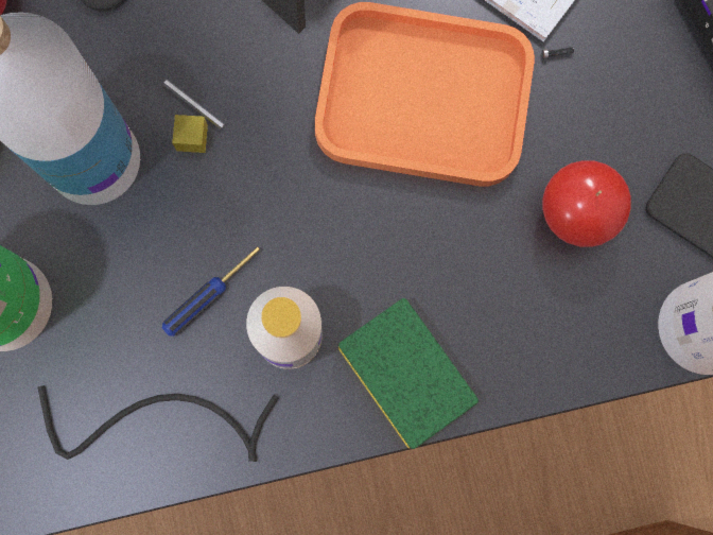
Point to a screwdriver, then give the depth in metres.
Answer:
[200,300], 0.897 metres

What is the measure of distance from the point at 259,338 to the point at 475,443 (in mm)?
1058

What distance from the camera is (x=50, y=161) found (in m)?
0.775

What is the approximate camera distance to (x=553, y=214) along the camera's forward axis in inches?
34.83

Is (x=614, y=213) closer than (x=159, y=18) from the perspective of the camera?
Yes

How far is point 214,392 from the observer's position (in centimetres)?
90.1

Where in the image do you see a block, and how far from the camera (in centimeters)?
(190, 134), 91.0 centimeters

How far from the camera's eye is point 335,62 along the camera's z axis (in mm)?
950

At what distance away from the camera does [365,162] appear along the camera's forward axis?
36.36 inches

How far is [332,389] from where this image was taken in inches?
35.61

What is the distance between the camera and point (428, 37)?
3.140ft

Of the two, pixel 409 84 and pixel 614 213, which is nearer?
pixel 614 213

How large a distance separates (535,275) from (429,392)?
0.153 metres

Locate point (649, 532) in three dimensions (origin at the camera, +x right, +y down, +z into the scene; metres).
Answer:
(0.491, 0.443, 1.678)

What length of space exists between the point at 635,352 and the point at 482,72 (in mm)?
299

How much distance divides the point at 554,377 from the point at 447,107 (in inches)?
10.65

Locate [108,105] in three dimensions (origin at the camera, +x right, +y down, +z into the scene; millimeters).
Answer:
(-198, -130, 799)

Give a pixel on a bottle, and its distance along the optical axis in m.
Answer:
(284, 327), 0.750 m

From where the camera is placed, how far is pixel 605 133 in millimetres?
950
